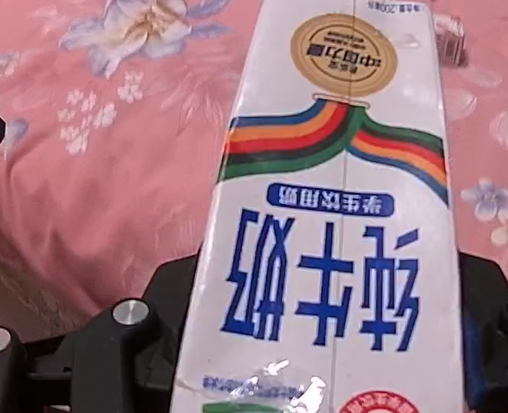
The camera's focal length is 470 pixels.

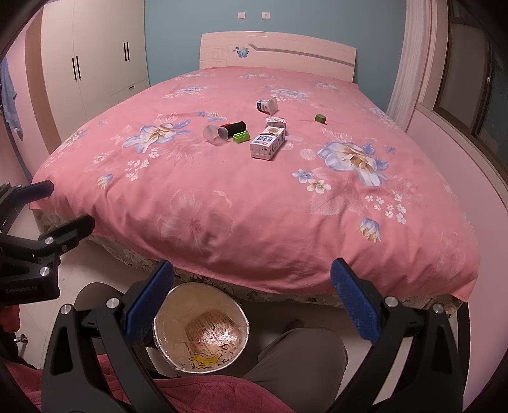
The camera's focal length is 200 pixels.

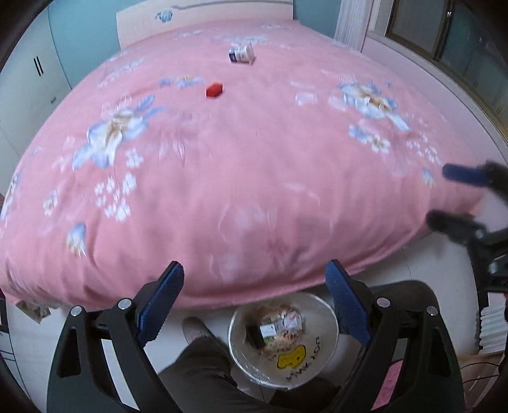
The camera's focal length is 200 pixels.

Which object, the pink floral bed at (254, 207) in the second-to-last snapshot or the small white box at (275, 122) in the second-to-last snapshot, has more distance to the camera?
the small white box
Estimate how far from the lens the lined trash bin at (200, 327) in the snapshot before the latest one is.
24.5 in
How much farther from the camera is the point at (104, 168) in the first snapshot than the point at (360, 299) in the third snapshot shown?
13.8 in
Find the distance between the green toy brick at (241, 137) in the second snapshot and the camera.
19.9 in
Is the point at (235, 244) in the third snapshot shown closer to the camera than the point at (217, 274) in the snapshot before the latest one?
yes
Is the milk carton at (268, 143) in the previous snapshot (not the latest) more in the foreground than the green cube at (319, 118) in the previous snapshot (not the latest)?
yes
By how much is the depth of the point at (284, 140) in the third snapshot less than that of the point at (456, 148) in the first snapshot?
5.1 in
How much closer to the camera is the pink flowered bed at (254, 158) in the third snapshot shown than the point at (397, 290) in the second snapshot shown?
2.7 in
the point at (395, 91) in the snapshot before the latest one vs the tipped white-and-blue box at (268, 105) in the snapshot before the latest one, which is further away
the point at (395, 91) in the snapshot before the latest one
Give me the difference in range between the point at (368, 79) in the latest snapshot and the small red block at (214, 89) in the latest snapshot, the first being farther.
3.8 in
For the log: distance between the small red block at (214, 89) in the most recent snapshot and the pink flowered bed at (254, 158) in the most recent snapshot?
8.7 in
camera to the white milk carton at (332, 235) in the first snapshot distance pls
3.4 in
